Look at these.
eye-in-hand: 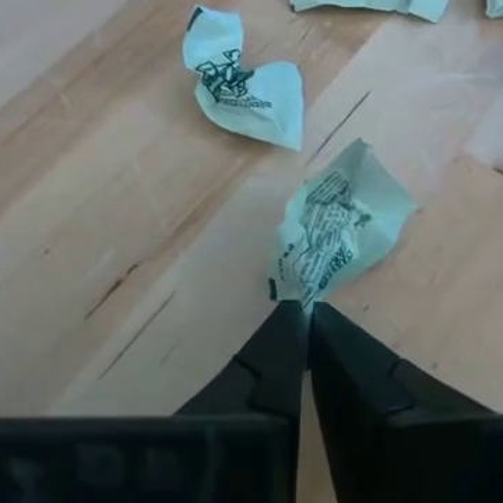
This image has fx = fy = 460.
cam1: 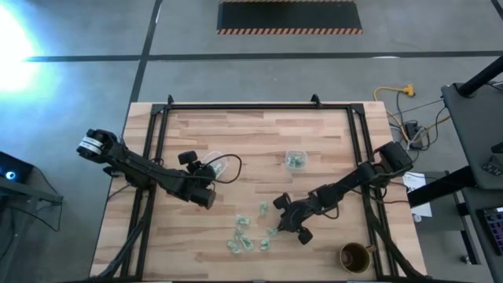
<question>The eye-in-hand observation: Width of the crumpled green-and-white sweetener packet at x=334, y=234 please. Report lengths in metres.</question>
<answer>0.027 metres</answer>
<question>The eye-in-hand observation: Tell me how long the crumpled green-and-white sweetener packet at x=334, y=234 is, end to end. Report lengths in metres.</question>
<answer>0.044 metres</answer>
